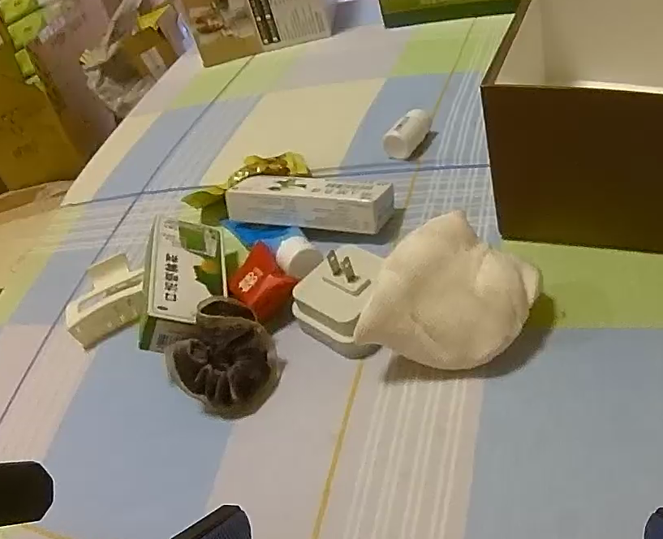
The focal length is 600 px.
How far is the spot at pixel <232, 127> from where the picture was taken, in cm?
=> 65.2 centimetres
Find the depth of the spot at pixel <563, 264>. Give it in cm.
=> 37.8 centimetres
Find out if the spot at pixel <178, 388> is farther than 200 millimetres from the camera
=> yes
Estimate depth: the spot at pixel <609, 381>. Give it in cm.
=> 30.4 centimetres
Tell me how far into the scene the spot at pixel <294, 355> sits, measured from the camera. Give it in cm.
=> 38.5 centimetres
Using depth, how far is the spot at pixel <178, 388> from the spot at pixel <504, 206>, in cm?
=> 24.8 centimetres
